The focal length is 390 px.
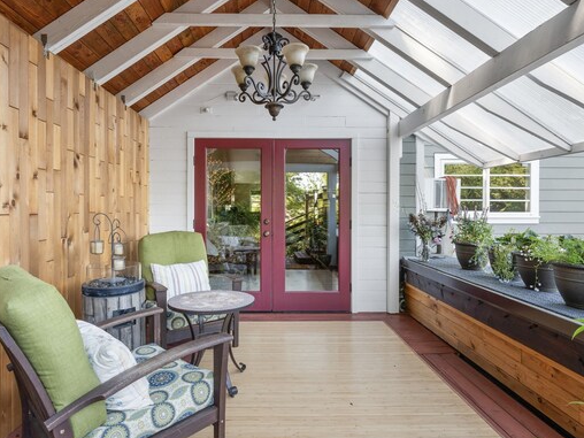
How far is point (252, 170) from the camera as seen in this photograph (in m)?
4.83

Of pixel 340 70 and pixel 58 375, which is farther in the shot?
pixel 340 70

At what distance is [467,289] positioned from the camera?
11.3ft

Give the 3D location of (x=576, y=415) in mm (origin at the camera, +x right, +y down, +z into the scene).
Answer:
(1620, 1123, 2287)

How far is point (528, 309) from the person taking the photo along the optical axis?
265 cm

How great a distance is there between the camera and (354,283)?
4.88 m

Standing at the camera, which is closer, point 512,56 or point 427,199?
point 512,56

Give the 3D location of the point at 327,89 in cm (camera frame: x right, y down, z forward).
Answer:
(43, -162, 486)

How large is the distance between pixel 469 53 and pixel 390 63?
1.09 meters

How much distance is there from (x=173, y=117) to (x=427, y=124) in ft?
9.68

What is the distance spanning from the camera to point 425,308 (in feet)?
14.3

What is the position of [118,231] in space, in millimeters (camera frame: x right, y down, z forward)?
(-1716, 126, 3748)

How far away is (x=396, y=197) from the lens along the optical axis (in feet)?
15.8

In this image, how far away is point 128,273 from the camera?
3585 millimetres

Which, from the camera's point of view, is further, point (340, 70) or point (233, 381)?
point (340, 70)

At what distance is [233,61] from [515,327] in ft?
13.1

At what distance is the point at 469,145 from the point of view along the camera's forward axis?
4.80 meters

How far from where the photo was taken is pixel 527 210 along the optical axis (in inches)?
214

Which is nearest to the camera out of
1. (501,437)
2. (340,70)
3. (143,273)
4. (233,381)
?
(501,437)

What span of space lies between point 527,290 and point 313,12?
3330 millimetres

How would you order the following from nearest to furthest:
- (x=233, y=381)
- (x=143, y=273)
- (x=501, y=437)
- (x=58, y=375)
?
(x=58, y=375) → (x=501, y=437) → (x=233, y=381) → (x=143, y=273)

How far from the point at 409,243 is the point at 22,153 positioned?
13.7 feet

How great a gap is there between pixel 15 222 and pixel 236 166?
2.88m
